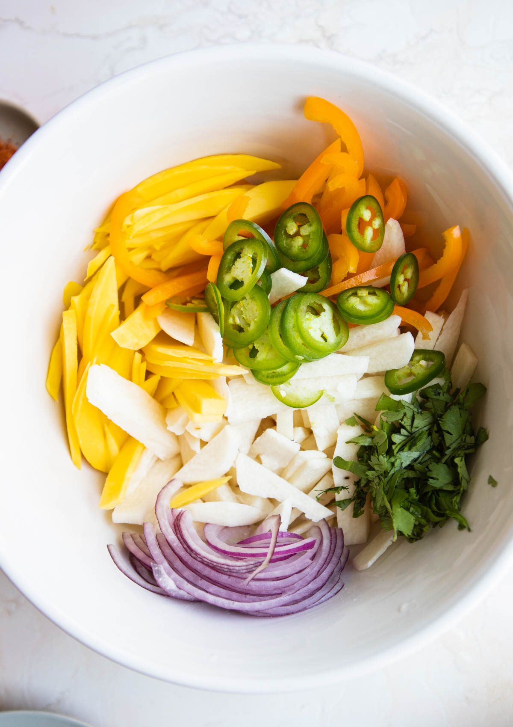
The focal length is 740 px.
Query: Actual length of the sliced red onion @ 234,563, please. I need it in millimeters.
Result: 109 millimeters
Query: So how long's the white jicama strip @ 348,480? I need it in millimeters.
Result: 58 millimeters
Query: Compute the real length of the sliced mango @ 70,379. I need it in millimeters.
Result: 71 millimeters
